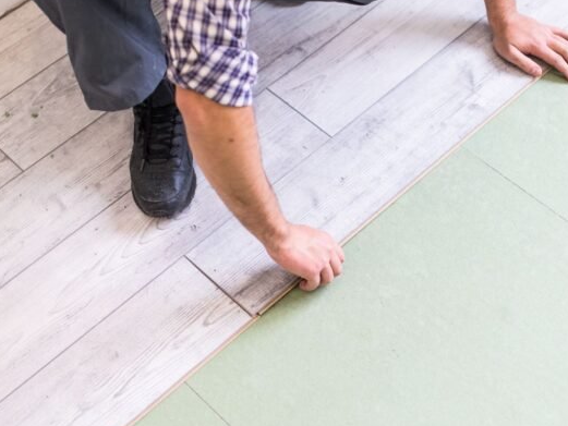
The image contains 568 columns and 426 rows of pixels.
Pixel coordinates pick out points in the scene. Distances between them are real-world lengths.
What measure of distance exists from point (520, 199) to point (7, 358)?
2.50ft

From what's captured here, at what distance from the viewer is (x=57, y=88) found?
62.3 inches

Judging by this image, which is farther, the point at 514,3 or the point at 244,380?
the point at 514,3

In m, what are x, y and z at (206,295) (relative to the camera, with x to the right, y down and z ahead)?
(-0.11, 0.12, 1.34)

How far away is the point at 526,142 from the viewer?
56.8 inches

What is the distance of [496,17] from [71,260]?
2.50ft

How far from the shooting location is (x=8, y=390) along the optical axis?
1.28 m

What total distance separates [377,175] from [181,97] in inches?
18.9

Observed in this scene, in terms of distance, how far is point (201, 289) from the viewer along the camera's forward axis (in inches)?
53.1

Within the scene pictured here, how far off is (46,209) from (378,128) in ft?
1.71

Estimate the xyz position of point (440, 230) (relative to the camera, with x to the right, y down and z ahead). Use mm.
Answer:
(229, 25, 1365)

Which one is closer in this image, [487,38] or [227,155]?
[227,155]

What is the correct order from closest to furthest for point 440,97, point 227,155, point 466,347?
point 227,155, point 466,347, point 440,97

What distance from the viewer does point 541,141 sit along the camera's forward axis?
4.74 feet

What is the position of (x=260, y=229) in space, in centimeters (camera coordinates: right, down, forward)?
(-3, 2, 118)

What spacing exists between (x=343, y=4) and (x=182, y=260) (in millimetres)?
565

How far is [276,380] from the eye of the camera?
1255 mm

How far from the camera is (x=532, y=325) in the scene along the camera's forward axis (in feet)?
4.15

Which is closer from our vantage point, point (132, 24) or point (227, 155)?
point (227, 155)

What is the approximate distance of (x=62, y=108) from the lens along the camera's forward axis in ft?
5.12

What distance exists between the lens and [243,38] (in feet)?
3.35

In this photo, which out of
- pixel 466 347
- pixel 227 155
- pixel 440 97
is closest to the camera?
pixel 227 155

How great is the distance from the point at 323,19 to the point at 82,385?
2.44ft
